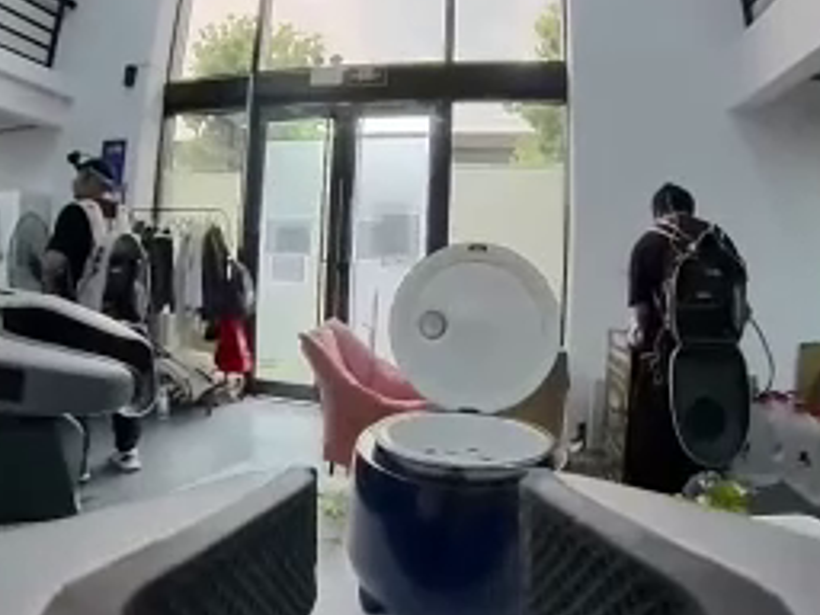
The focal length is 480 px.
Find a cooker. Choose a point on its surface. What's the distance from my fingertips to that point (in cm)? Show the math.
Where the fingertips would meet: at (385, 468), depth ≈ 10.7 cm
Cooker: at (450, 526), depth ≈ 48.1 cm
Ahead = object depth - fingertip depth = 48.1 - 10.7 = 37.4 cm
Right of the fingertips ≈ 4.4 cm
Down from the fingertips ≈ 25.8 cm
Distance = √(ahead² + right² + down²) = √(37.4² + 4.4² + 25.8²) = 45.6 cm
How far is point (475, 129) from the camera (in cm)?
372.2
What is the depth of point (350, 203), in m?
3.847
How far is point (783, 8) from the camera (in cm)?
225.2
